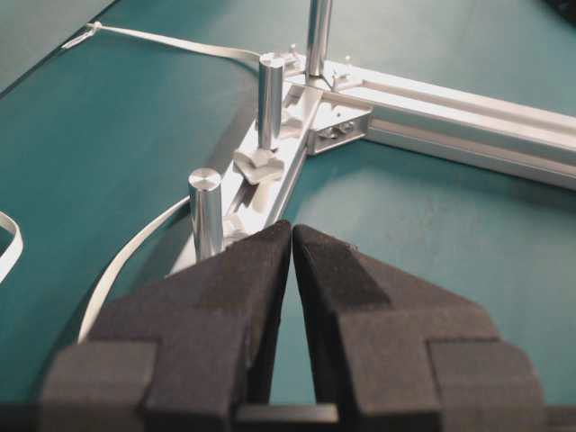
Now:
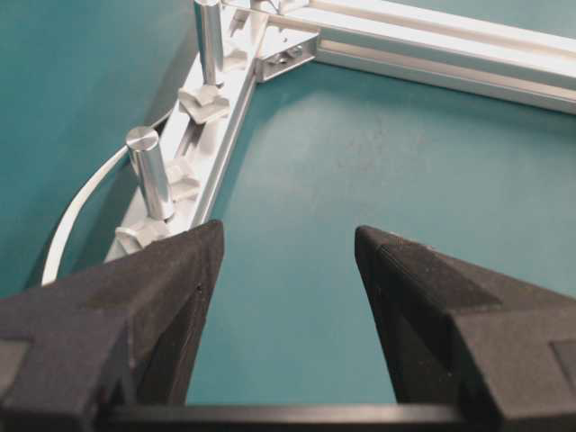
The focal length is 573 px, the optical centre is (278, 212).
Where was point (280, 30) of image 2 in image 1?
[333, 106]
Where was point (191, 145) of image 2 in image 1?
[242, 205]
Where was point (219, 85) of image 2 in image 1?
[273, 150]
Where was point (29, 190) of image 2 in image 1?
[73, 242]
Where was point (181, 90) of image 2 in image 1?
[237, 151]
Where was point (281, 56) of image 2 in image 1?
[332, 131]
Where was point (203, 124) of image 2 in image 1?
[257, 185]
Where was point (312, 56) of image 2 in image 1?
[363, 133]
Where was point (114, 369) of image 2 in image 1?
on the gripper
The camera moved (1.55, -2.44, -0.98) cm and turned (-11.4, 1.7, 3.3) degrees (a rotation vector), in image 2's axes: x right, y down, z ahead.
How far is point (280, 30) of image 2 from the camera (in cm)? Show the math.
Match in image 1: (333, 106)
Lens distortion: small
With the camera's turn undone = (333, 106) rotated by (11.4, -1.7, -3.3) degrees = (309, -20)
Disparity in y = -20 − 30 = -50 px
Pixels from centre = -20 − 212 = -232 px
Depth = (focal length × move down − pixels from centre × move ahead) / disparity = (573 × (-2.44) − (-232) × (-0.98)) / (-50) = (-1398.12 − 227.36) / (-50) = -1625.48 / (-50) = 32.5 cm
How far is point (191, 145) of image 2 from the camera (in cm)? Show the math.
Match in image 1: (242, 205)
Lens distortion: small
With the camera's turn undone = (242, 205) rotated by (11.4, -1.7, -3.3) degrees = (220, 92)
Disparity in y = 92 − 145 = -53 px
Pixels from centre = 92 − 212 = -120 px
Depth = (focal length × move down − pixels from centre × move ahead) / disparity = (573 × (-2.44) − (-120) × (-0.98)) / (-53) = (-1398.12 − 117.6) / (-53) = -1515.72 / (-53) = 28.6 cm
